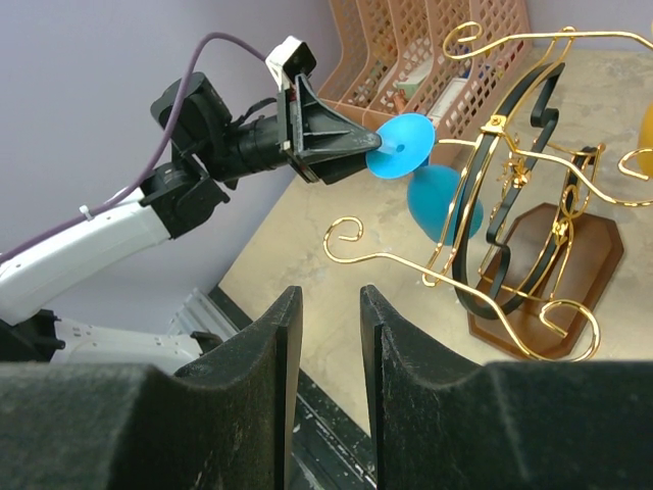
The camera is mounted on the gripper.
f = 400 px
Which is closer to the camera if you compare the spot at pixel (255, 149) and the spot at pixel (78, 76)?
spot at pixel (255, 149)
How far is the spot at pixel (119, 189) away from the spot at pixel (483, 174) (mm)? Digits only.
641
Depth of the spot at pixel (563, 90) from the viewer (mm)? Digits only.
639
